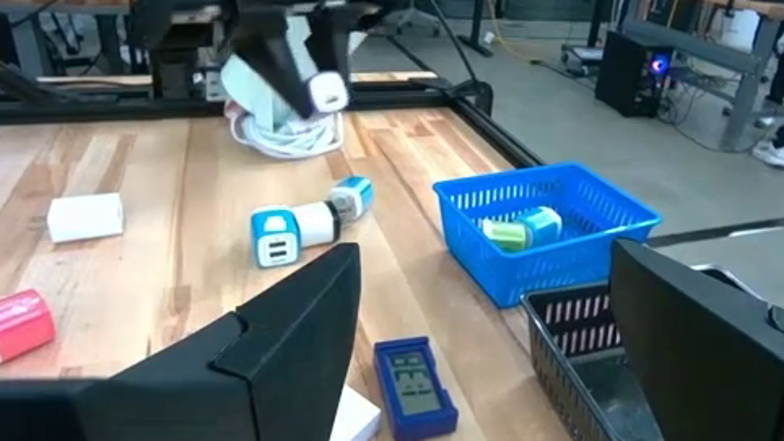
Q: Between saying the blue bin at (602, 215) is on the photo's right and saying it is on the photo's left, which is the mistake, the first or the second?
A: the second
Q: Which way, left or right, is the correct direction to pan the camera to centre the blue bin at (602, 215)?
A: right
